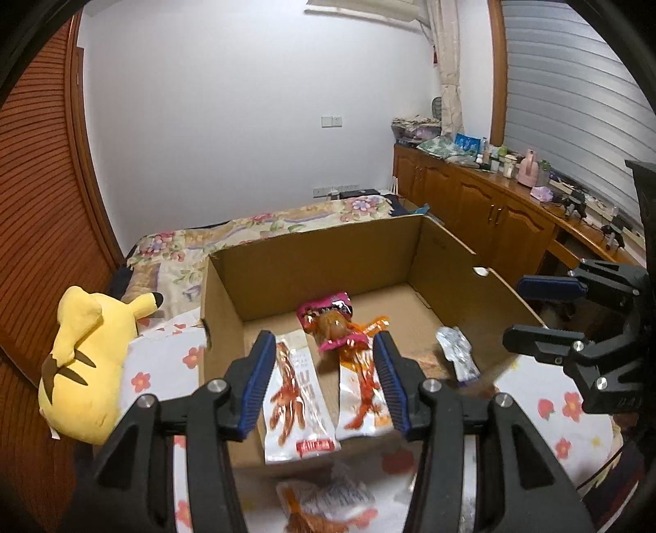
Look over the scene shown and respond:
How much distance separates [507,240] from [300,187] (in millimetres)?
1606

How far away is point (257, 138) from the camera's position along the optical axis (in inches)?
65.10

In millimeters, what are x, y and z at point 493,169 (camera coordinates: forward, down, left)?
(1370, -722, -1168)

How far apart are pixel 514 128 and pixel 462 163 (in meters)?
0.580

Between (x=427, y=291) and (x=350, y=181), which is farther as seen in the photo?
(x=350, y=181)

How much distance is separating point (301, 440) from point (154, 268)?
100.0 cm

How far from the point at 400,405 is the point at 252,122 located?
1.965 m

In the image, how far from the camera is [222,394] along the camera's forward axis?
0.071 m

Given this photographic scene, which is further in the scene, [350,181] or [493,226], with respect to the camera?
[350,181]

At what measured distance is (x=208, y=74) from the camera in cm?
121.0

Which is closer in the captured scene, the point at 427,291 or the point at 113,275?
the point at 427,291

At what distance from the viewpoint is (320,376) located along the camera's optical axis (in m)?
0.286

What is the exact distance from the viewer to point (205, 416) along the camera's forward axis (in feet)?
0.198

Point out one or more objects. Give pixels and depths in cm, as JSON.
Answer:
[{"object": "orange packet", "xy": [361, 381], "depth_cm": 26.5}, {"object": "cardboard box", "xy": [320, 254], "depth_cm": 33.2}, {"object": "pink packet", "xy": [330, 324], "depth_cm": 31.2}]

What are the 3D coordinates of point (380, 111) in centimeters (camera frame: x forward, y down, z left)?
(179.3, -137.0, -46.6)

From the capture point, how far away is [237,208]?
1929mm

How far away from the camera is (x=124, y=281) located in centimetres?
80.8

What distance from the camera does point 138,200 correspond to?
154.3 centimetres
